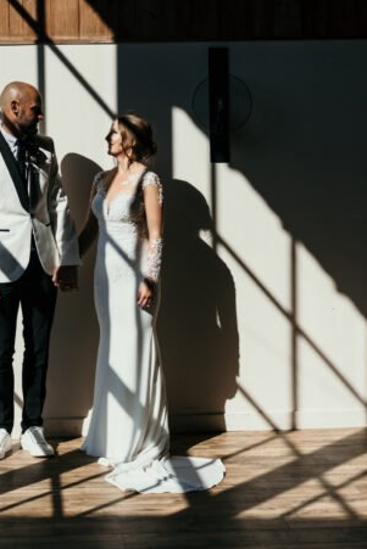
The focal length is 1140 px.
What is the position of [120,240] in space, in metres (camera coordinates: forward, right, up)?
(5.54, -0.31, 0.17)

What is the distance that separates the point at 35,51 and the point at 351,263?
205 centimetres

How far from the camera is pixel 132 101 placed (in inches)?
236

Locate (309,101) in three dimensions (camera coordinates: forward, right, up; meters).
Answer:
(6.15, 0.68, 0.94)

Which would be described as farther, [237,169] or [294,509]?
[237,169]

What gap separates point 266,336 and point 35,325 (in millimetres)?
1281

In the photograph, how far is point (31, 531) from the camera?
4.65 meters

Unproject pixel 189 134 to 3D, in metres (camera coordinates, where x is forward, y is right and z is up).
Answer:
(6.04, 0.03, 0.75)

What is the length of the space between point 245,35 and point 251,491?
7.89ft

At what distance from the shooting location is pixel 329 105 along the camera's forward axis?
6.16 meters

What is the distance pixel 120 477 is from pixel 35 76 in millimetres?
2109

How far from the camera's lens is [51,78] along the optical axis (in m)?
5.89

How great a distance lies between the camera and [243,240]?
6.14 metres

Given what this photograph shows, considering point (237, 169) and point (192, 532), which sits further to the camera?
point (237, 169)

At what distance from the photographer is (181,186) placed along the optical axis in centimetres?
607

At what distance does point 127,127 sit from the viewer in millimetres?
5533

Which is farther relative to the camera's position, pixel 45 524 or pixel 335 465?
pixel 335 465

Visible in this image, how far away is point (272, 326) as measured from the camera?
6220 millimetres

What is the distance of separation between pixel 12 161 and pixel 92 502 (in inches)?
67.3

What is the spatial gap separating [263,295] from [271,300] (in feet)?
0.16

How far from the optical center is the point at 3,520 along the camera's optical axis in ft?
15.7
